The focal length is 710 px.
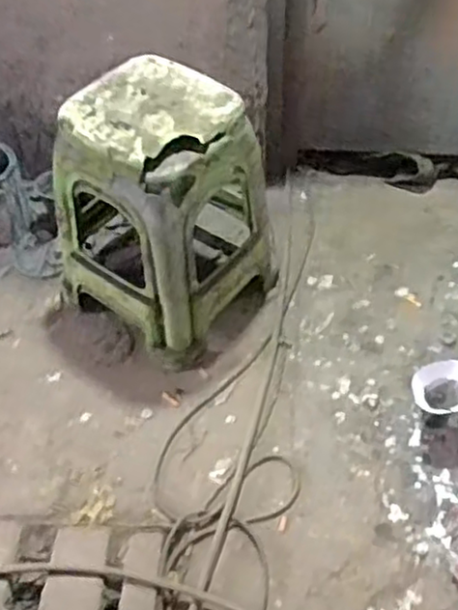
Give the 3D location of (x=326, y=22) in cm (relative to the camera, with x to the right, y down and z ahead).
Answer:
(22.5, -65.0, 165.5)

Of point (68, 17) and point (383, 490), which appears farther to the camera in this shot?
point (68, 17)

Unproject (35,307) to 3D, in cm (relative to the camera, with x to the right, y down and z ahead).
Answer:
(-45.7, 0.7, 171.0)

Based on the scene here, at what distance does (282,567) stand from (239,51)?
3.513 feet

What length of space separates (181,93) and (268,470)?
0.760 m

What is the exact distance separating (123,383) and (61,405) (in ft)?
0.447

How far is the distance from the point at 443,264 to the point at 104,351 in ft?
2.828

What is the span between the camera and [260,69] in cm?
167.3

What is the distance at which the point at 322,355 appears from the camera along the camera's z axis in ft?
5.255

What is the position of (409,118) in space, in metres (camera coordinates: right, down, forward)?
(0.476, -0.493, 1.866)

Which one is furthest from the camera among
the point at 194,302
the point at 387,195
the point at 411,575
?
the point at 387,195

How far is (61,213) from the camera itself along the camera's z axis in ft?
4.863

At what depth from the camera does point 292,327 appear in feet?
5.415

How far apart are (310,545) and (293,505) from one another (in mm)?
87

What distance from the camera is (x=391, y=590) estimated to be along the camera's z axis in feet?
4.184

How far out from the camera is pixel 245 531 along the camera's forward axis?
4.399ft

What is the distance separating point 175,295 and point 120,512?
0.443 metres

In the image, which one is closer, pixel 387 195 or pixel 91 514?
pixel 91 514

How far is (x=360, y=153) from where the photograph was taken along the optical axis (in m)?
1.950

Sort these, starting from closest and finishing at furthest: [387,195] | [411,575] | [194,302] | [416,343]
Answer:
[411,575]
[194,302]
[416,343]
[387,195]

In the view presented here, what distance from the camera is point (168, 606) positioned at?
1.258 m

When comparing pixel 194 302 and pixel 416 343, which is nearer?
pixel 194 302

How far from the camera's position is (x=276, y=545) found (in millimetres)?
1320
